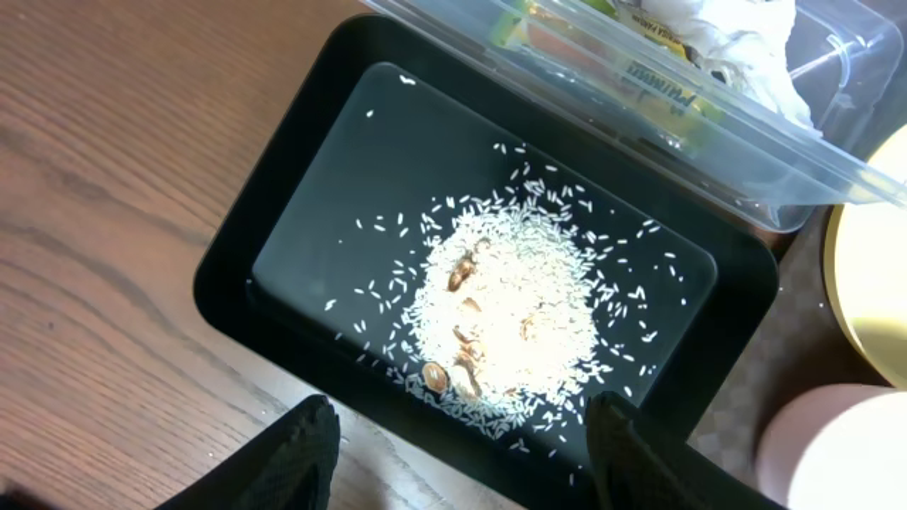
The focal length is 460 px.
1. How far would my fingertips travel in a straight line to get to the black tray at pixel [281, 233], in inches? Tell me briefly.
Around 8.5 inches to the black tray at pixel [281, 233].
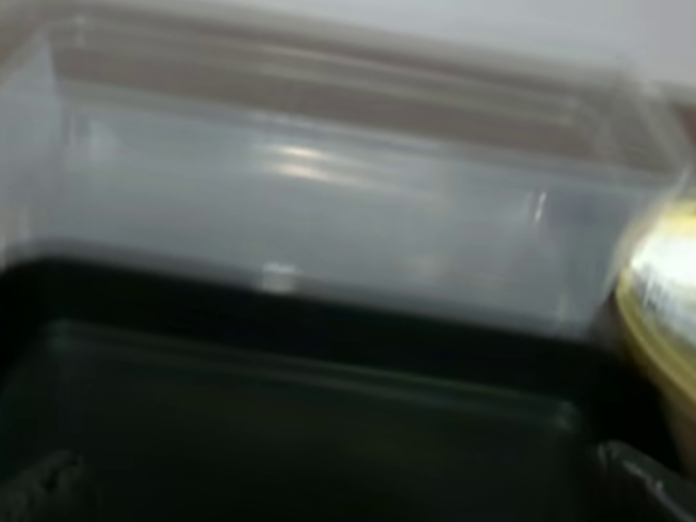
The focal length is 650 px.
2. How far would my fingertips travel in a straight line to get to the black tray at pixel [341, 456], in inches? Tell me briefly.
Around 6.6 inches to the black tray at pixel [341, 456].
